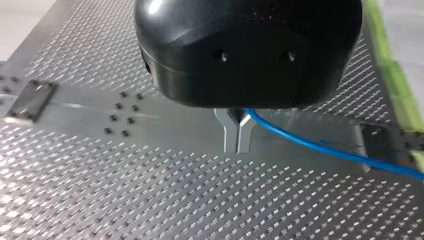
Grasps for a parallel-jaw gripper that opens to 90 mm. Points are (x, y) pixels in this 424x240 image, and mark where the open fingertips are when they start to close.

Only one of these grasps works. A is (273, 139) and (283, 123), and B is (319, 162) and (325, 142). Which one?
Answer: B

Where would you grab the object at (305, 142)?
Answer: [[327, 165], [334, 146]]

